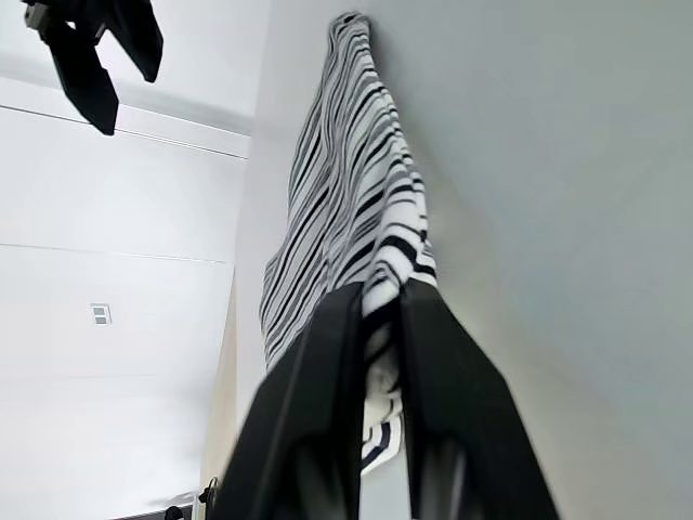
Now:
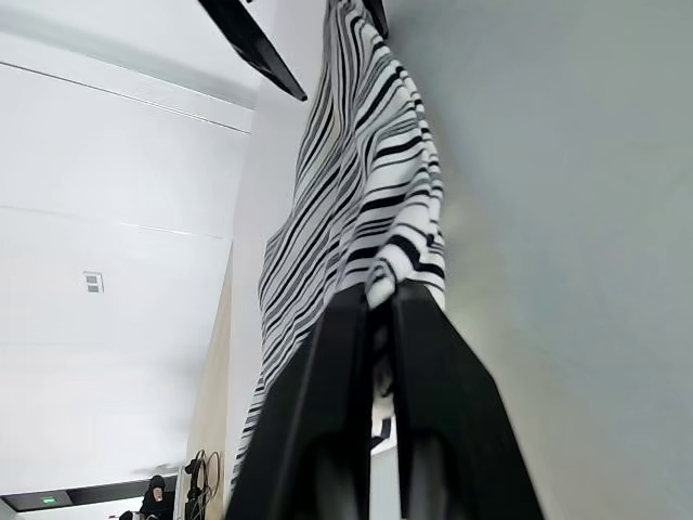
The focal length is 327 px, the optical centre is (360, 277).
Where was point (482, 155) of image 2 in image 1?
[464, 163]
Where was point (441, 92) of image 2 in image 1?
[420, 105]
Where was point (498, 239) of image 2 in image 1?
[486, 245]
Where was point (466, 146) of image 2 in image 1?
[448, 155]
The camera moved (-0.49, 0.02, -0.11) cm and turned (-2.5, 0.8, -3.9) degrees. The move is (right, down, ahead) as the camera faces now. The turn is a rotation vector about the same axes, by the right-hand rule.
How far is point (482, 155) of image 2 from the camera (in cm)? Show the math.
In image 1: (464, 163)
Lens distortion: small
Corrected for the turn = (464, 163) rotated by (2.5, -0.8, 3.9) degrees = (469, 155)
Disparity in x = 469 − 482 = -13 px
Pixels from centre = 469 − 360 = 109 px
Depth = (focal length × move right − pixels from centre × move ahead) ÷ disparity = (327 × (-0.49) − 109 × (-0.11)) ÷ (-13) = (-160.23 − (-11.99)) ÷ (-13) = -148.24 ÷ (-13) = 11.4 cm
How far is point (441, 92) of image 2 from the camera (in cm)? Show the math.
In image 1: (420, 105)
Lens distortion: small
Corrected for the turn = (420, 105) rotated by (2.5, -0.8, 3.9) degrees = (429, 91)
Disparity in x = 429 − 441 = -12 px
Pixels from centre = 429 − 360 = 69 px
Depth = (focal length × move right − pixels from centre × move ahead) ÷ disparity = (327 × (-0.49) − 69 × (-0.11)) ÷ (-12) = (-160.23 − (-7.59)) ÷ (-12) = -152.64 ÷ (-12) = 12.7 cm
